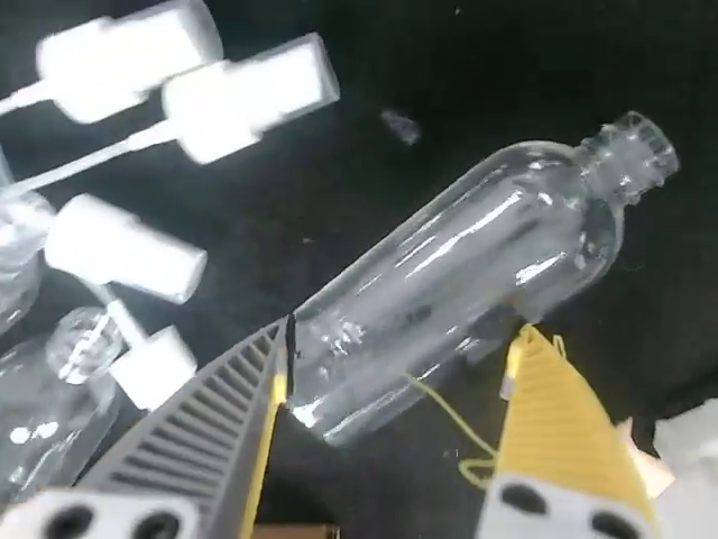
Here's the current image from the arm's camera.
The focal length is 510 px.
The range from the camera to the spot at (638,226) is 15.2 cm.
The spot at (688,309) has a depth from the camera of 15.5 cm.
The z-distance from the camera to the spot at (615,301) is 15.9 cm.
The spot at (84,212) lies at roughly 17.3 cm from the camera.
The depth of the spot at (340,115) is 15.7 cm.
From the viewpoint of this photo, the spot at (404,92) is 15.1 cm away.
The estimated depth of the spot at (112,221) from the camera is 17.3 cm.
